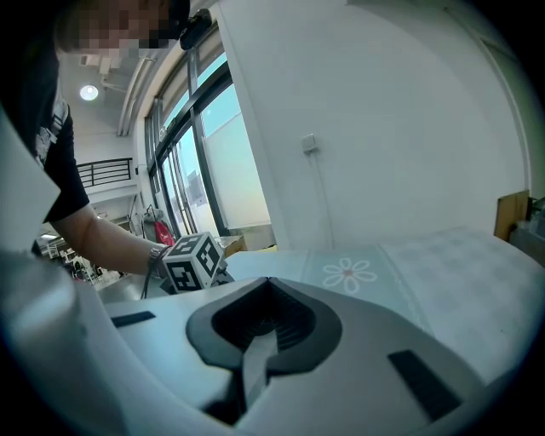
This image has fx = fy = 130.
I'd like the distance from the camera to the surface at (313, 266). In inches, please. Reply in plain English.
It's 16.4 inches away.
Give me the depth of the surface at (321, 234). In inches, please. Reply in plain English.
I'd estimate 30.5 inches.
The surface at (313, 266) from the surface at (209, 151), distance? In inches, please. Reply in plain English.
My estimate is 70.6 inches.
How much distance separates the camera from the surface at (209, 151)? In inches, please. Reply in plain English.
About 59.7 inches from the camera.
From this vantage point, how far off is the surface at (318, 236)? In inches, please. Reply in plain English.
Looks like 30.9 inches.
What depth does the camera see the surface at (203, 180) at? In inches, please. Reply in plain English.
It's roughly 62.1 inches from the lens.
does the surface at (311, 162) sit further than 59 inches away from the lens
no
